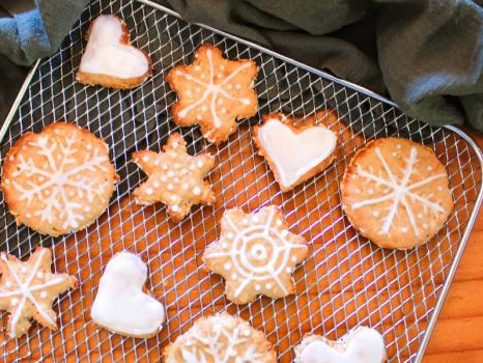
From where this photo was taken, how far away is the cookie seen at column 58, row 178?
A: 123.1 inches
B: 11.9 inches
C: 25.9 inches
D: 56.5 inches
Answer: C: 25.9 inches
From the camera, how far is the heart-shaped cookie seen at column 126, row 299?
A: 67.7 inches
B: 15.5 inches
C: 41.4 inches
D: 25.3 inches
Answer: D: 25.3 inches
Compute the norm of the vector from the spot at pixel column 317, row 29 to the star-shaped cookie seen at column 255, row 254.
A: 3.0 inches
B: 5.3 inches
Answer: B: 5.3 inches
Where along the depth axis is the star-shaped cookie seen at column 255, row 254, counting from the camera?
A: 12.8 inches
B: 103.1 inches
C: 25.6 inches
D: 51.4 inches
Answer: C: 25.6 inches
